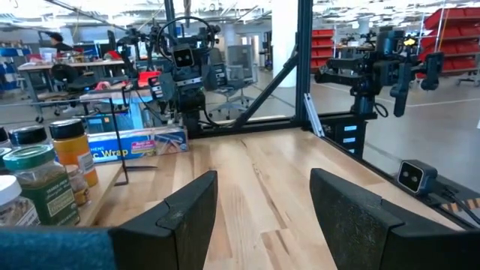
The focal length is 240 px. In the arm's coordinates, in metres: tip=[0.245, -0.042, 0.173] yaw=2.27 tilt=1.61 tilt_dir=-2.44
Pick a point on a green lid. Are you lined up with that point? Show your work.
Green lid: pixel (25, 158)
Going straight down, the gripper lands: below the image
Error right in the image ≈ -0.240 m
Error up in the image ≈ 0.135 m
Image right, in the arm's axes = (cos(yaw), sin(yaw)) = (cos(2.27), sin(2.27)) = (-0.644, 0.765)
Image up, in the arm's axes = (-sin(yaw), cos(yaw)) = (-0.765, -0.644)
Move = error right * image right + error up * image up = -0.240 * (-0.644, 0.765) + 0.135 * (-0.765, -0.644) = (0.051, -0.271) m
New position = tip + move = (0.245, -0.042) + (0.051, -0.271) = (0.296, -0.313) m
Distance to move = sqrt(0.051^2 + (-0.271)^2) = 0.276 m
Lined up (within 0.02 m)? 0.276 >= 0.02, so no
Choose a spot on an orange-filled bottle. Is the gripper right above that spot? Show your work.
Orange-filled bottle: pixel (67, 130)
Going straight down, the gripper lands: below the image
Error right in the image ≈ -0.280 m
Error up in the image ≈ 0.255 m
Image right, in the arm's axes = (cos(yaw), sin(yaw)) = (cos(2.27), sin(2.27)) = (-0.644, 0.765)
Image up, in the arm's axes = (-sin(yaw), cos(yaw)) = (-0.765, -0.644)
Move = error right * image right + error up * image up = -0.280 * (-0.644, 0.765) + 0.255 * (-0.765, -0.644) = (-0.015, -0.378) m
New position = tip + move = (0.245, -0.042) + (-0.015, -0.378) = (0.230, -0.420) m
Distance to move = sqrt((-0.015)^2 + (-0.378)^2) = 0.378 m
Lined up (within 0.02 m)? 0.378 >= 0.02, so no
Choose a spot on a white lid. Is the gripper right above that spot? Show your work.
White lid: pixel (10, 188)
Going straight down, the gripper lands: below the image
Error right in the image ≈ -0.205 m
Error up in the image ≈ 0.078 m
Image right, in the arm's axes = (cos(yaw), sin(yaw)) = (cos(2.27), sin(2.27)) = (-0.644, 0.765)
Image up, in the arm's axes = (-sin(yaw), cos(yaw)) = (-0.765, -0.644)
Move = error right * image right + error up * image up = -0.205 * (-0.644, 0.765) + 0.078 * (-0.765, -0.644) = (0.072, -0.207) m
New position = tip + move = (0.245, -0.042) + (0.072, -0.207) = (0.317, -0.249) m
Distance to move = sqrt(0.072^2 + (-0.207)^2) = 0.219 m
Lined up (within 0.02 m)? 0.219 >= 0.02, so no
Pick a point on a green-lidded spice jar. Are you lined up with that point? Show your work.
Green-lidded spice jar: pixel (40, 173)
Going straight down, the gripper lands: below the image
Error right in the image ≈ -0.236 m
Error up in the image ≈ 0.141 m
Image right, in the arm's axes = (cos(yaw), sin(yaw)) = (cos(2.27), sin(2.27)) = (-0.644, 0.765)
Image up, in the arm's axes = (-sin(yaw), cos(yaw)) = (-0.765, -0.644)
Move = error right * image right + error up * image up = -0.236 * (-0.644, 0.765) + 0.141 * (-0.765, -0.644) = (0.044, -0.271) m
New position = tip + move = (0.245, -0.042) + (0.044, -0.271) = (0.289, -0.313) m
Distance to move = sqrt(0.044^2 + (-0.271)^2) = 0.275 m
Lined up (within 0.02 m)? 0.275 >= 0.02, so no
